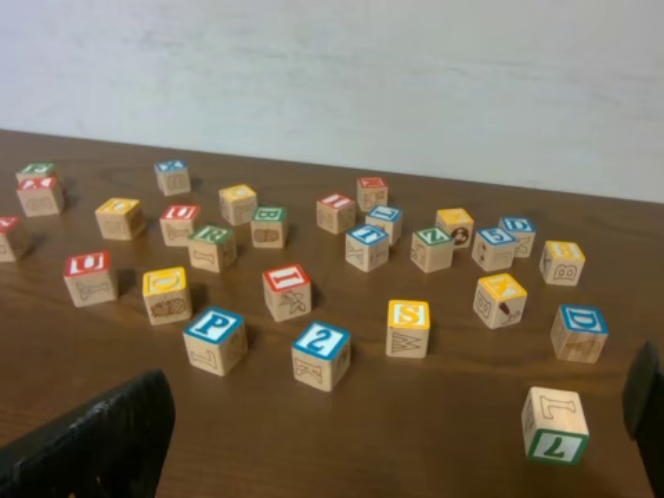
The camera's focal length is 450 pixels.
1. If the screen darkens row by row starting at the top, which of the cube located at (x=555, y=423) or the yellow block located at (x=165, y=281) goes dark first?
the yellow block
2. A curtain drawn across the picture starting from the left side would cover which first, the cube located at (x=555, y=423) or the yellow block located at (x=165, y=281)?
the yellow block
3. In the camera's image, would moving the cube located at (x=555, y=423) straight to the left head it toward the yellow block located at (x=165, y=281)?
yes
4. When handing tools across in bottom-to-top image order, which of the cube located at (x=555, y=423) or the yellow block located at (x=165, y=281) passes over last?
the yellow block
